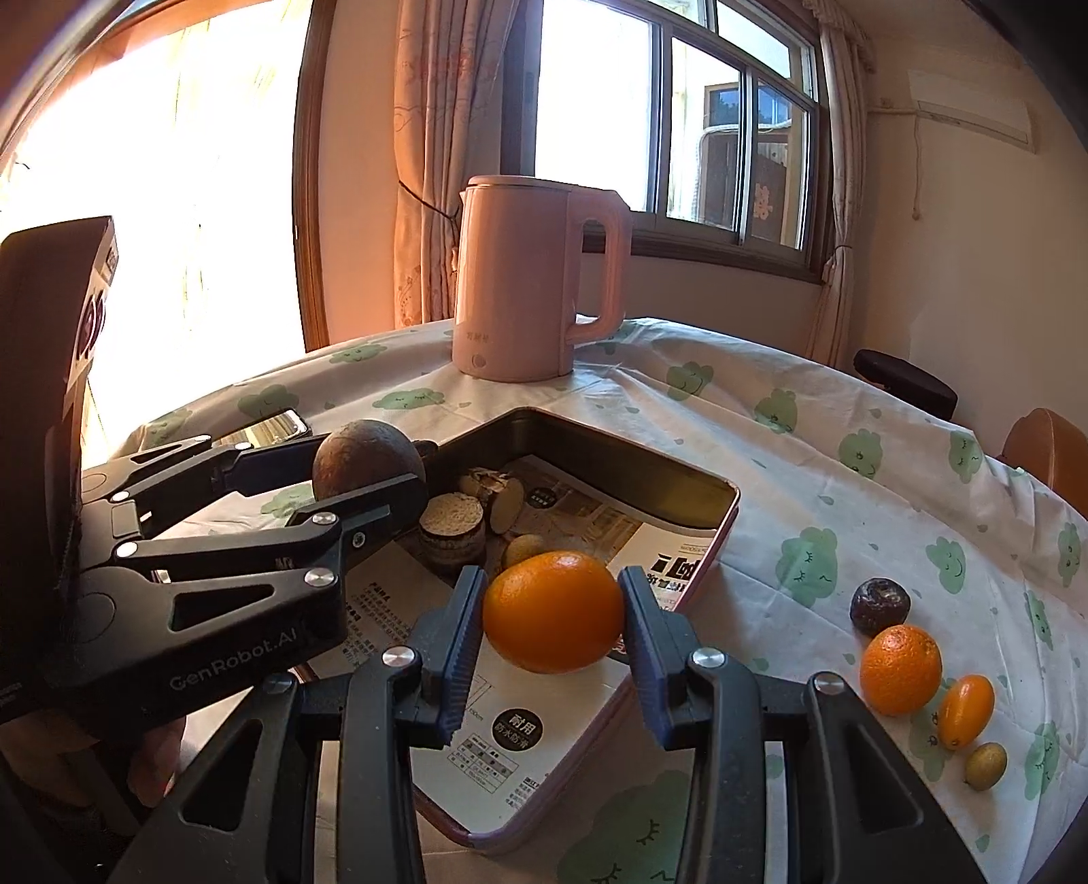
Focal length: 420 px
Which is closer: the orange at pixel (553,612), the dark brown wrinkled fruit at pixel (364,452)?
the orange
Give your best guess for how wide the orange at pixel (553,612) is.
about 4 cm
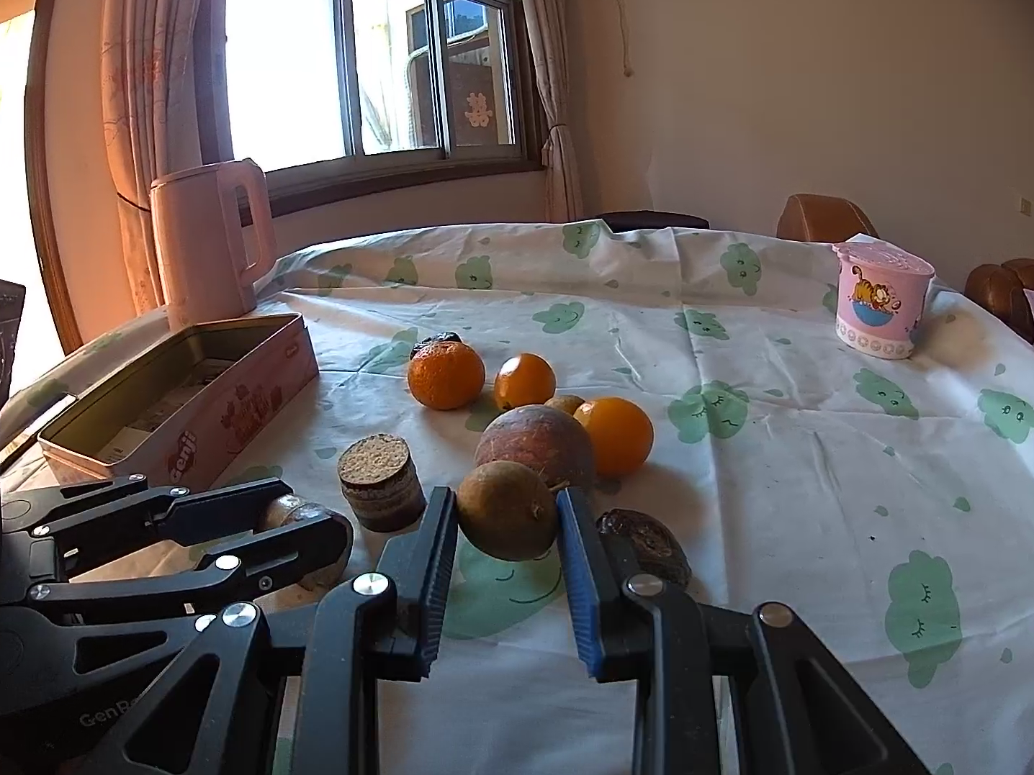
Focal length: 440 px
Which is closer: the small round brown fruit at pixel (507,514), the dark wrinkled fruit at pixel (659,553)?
the small round brown fruit
